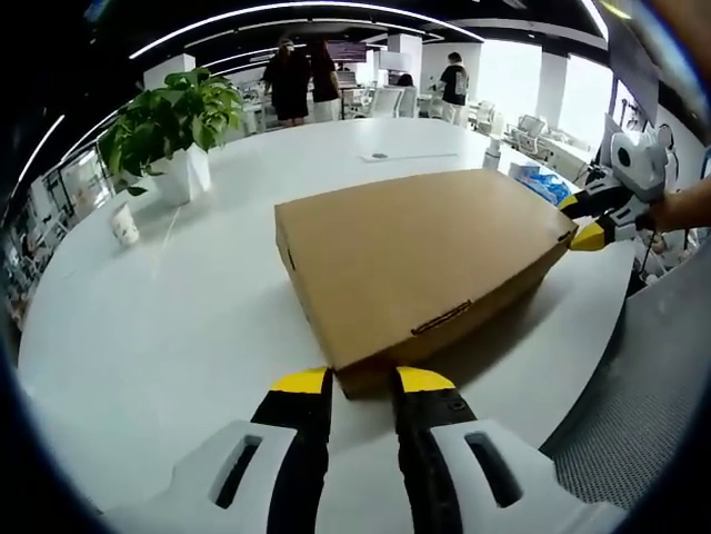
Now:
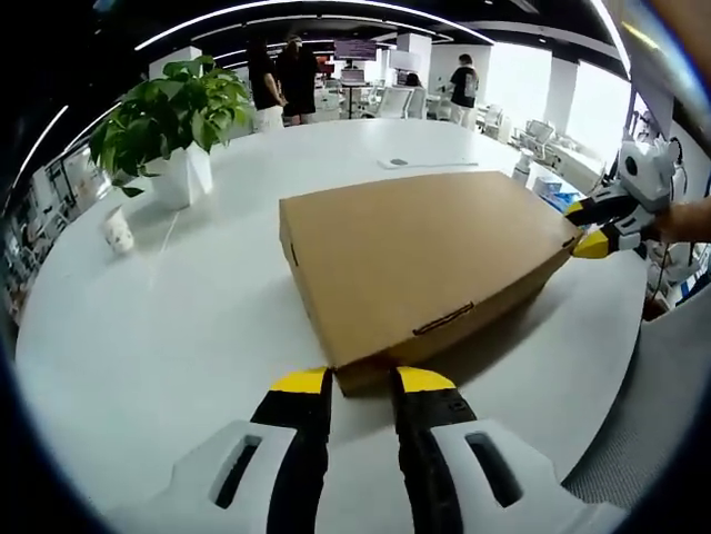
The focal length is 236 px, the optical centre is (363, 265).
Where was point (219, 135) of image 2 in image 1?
[216, 137]
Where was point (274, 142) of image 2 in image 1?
[269, 144]
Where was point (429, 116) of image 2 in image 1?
[421, 115]
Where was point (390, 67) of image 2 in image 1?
[381, 68]
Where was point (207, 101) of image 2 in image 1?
[203, 107]
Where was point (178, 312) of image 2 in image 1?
[179, 285]
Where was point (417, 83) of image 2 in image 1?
[408, 83]
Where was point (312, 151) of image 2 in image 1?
[301, 150]
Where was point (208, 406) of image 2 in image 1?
[200, 358]
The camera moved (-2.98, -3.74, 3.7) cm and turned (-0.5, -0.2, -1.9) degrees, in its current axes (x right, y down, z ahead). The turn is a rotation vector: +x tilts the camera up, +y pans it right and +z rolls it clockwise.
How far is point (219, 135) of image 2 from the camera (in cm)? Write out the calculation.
Match in image 1: (216, 137)
Lens distortion: too large to triangulate
Depth: about 31.4 cm
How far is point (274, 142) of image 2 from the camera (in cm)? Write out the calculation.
Match in image 1: (269, 144)
Lens distortion: too large to triangulate
Depth: about 65.3 cm
